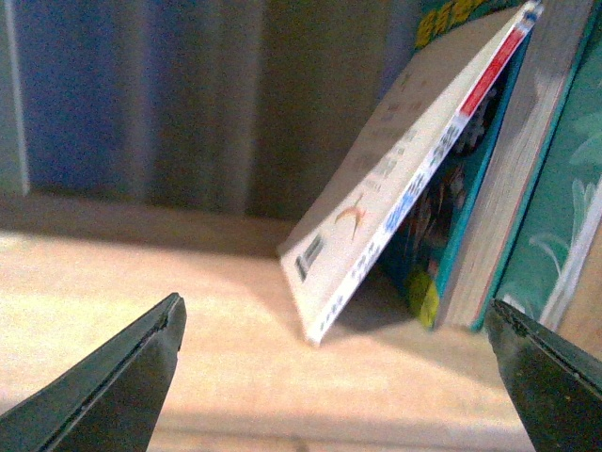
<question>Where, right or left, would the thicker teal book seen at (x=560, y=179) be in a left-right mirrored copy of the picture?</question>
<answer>left</answer>
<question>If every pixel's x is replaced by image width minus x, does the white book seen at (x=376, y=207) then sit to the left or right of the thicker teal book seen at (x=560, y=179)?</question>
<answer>right</answer>
